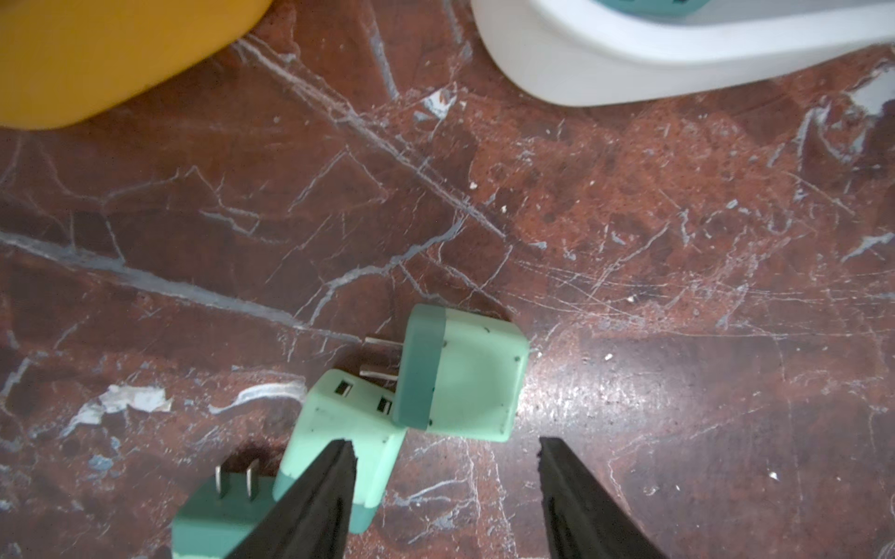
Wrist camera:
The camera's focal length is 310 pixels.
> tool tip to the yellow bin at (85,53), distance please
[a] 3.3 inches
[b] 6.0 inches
[b] 6.0 inches
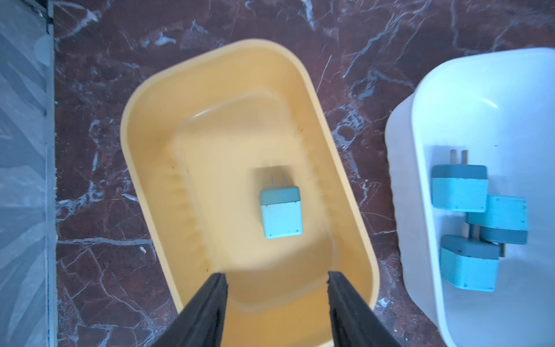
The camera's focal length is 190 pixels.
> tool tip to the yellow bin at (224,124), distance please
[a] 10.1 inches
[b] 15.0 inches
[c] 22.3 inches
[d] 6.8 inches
[d] 6.8 inches
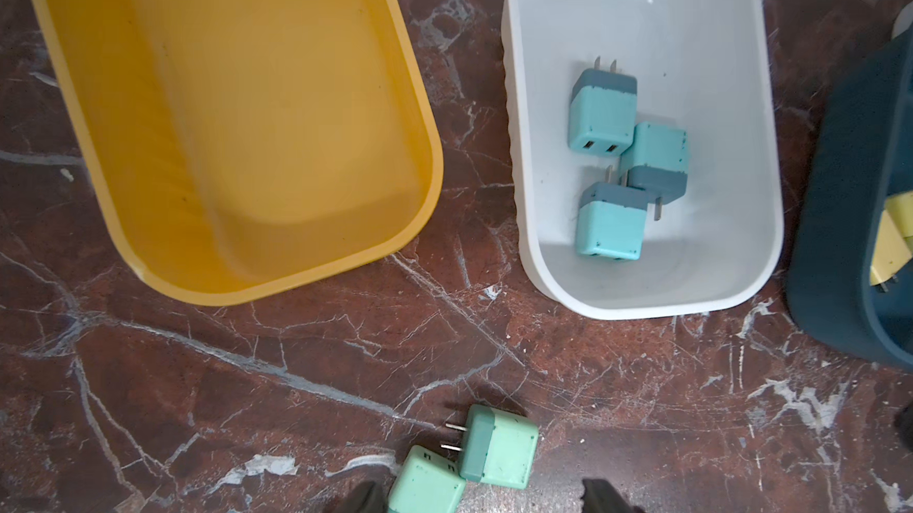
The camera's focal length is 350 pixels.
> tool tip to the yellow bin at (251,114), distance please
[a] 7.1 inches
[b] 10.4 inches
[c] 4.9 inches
[b] 10.4 inches
